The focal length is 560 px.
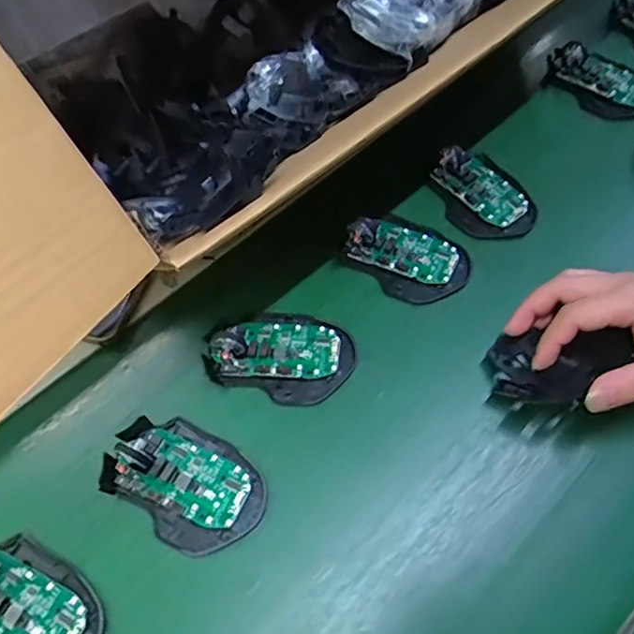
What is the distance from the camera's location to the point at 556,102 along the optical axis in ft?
1.80

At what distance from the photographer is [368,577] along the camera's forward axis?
35.7cm

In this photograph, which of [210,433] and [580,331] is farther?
[210,433]

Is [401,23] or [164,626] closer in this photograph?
[164,626]

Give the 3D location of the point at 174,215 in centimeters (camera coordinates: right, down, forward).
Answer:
(-9.1, -6.5, 36.4)

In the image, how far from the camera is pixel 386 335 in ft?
1.44

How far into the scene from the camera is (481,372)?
1.403ft

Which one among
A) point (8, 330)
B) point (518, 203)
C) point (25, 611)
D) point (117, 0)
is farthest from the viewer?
point (518, 203)

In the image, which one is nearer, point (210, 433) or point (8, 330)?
point (8, 330)

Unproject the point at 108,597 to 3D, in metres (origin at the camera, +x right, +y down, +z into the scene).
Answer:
(-0.134, 0.180, 0.366)

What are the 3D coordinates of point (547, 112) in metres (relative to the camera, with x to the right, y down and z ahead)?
(0.229, -0.203, 0.542)

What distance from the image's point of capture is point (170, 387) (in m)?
0.44

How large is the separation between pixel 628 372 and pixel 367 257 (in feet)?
0.70

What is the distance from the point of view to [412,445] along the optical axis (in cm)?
39.7

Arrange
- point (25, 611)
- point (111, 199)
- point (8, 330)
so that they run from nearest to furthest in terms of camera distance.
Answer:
point (8, 330), point (111, 199), point (25, 611)

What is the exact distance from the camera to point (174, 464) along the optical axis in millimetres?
398

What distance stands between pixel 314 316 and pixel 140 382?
14.5 centimetres

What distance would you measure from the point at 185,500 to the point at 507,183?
374 millimetres

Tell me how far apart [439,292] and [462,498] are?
0.541ft

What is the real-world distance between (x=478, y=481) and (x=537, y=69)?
1.495 ft

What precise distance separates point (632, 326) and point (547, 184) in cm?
18.0

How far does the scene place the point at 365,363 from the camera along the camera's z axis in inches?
16.89

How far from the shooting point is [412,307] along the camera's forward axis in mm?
453
